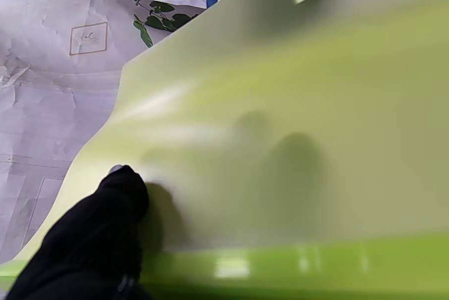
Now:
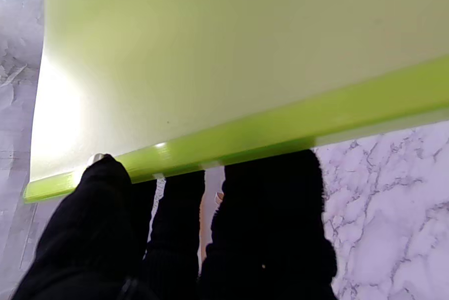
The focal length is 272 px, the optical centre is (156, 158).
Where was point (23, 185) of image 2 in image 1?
[20, 190]
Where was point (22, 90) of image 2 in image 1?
[24, 92]
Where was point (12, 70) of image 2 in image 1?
[15, 71]
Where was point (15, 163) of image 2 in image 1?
[13, 167]
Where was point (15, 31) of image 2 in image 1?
[19, 30]
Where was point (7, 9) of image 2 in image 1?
[12, 7]
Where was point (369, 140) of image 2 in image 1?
hidden
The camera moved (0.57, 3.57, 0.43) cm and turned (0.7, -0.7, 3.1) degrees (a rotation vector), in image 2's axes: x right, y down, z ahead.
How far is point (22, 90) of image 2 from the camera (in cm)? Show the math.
Match in image 1: (24, 92)
Lens distortion: small
Corrected for the turn = (24, 92) rotated by (-0.7, 0.7, -3.1) degrees = (25, 103)
Parallax in y = 103 - 90 = 13 px
Pixels from centre = 103 - 158 = -55 px
Depth = (focal length * move down - pixels from centre * move ahead) / parallax = (272 * 3.57 - (-55) * 0.43) / 13 = (971.04 - (-23.65)) / 13 = 994.69 / 13 = 76.5 cm
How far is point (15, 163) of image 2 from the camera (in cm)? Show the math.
Match in image 1: (13, 167)
Lens distortion: small
Corrected for the turn = (13, 167) rotated by (-0.7, 0.7, -3.1) degrees = (18, 178)
Parallax in y = 178 - 163 = 15 px
Pixels from centre = 178 - 158 = 20 px
Depth = (focal length * move down - pixels from centre * move ahead) / parallax = (272 * 3.57 - 20 * 0.43) / 15 = (971.04 - 8.6) / 15 = 962.44 / 15 = 64.2 cm
